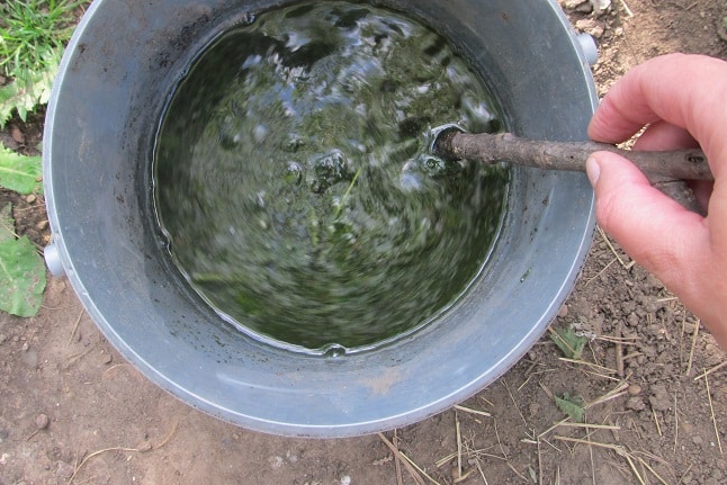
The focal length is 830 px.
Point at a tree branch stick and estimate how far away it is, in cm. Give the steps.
Position in the image: (577, 155)
Edge pixels: (436, 140), (712, 176)
Apparent size = √((712 − 436)² + (176 − 140)²) = 278 px
True size ≈ 12.6 cm
Distance = focal length × true size / apparent size = 830 × 12.6 / 278 = 37.6 cm
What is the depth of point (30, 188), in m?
0.513
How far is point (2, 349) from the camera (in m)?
0.519
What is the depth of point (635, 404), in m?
0.518
